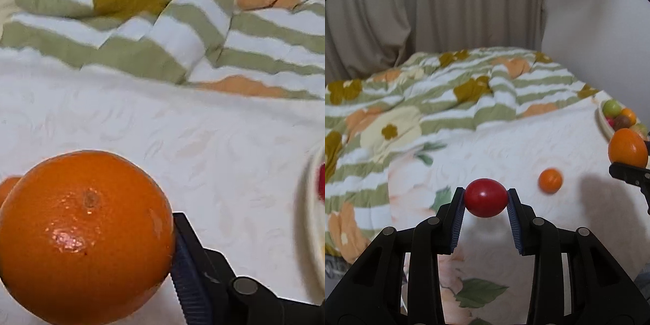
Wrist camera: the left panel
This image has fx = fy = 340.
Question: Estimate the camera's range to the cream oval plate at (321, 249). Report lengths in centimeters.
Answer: 20.3 cm

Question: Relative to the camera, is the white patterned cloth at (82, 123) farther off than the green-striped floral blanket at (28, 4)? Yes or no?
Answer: no

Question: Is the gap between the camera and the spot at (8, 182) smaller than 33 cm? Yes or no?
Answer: yes

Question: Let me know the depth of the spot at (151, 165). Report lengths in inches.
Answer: 9.9 in

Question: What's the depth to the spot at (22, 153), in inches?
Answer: 9.3 in

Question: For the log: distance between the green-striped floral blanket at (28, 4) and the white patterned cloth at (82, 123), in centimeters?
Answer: 45.7 cm

